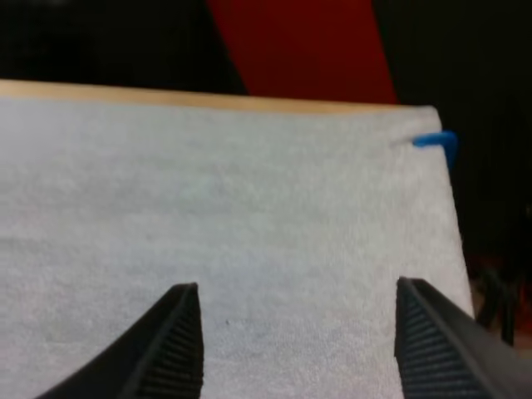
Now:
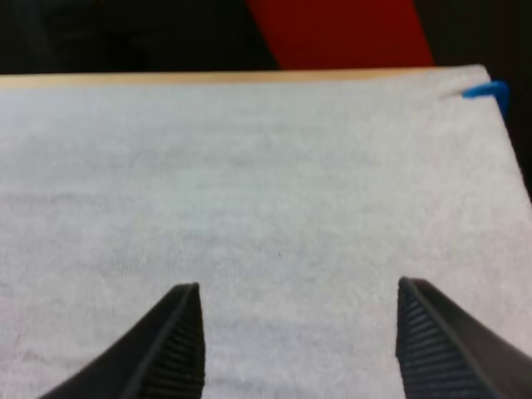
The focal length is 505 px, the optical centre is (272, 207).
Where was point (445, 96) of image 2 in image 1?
[397, 142]
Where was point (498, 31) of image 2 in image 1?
[453, 57]
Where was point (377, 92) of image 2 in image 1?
[333, 131]
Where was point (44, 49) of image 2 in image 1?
out of view
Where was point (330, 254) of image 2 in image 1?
[277, 320]
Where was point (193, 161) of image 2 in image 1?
[143, 199]
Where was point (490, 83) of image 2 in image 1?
[440, 132]
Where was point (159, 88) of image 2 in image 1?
[110, 104]
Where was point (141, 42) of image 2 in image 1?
[92, 47]
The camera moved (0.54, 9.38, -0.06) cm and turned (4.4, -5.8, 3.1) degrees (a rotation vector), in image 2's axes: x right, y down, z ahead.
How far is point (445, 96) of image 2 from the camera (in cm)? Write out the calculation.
In image 1: (397, 142)
Lens distortion: small
Corrected for the turn = (397, 142) rotated by (-4.4, 5.8, -3.1) degrees = (449, 172)
Shift in y = 172 - 96 = 76 px
Pixels from centre = 172 - 207 = -35 px
Depth = (focal length × move down - pixels from centre × move ahead) / shift = (505 × 9.38 - (-35) × (-0.06)) / 76 = (4736.9 - 2.1) / 76 = 4734.8 / 76 = 62.3 cm
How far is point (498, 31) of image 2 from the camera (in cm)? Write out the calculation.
In image 1: (453, 57)
Lens distortion: small
Corrected for the turn = (453, 57) rotated by (-4.4, 5.8, -3.1) degrees = (501, 82)
Shift in y = 82 - 31 = 51 px
Pixels from centre = 82 - 207 = -125 px
Depth = (focal length × move down - pixels from centre × move ahead) / shift = (505 × 9.38 - (-125) × (-0.06)) / 51 = (4736.9 - 7.5) / 51 = 4729.4 / 51 = 92.7 cm
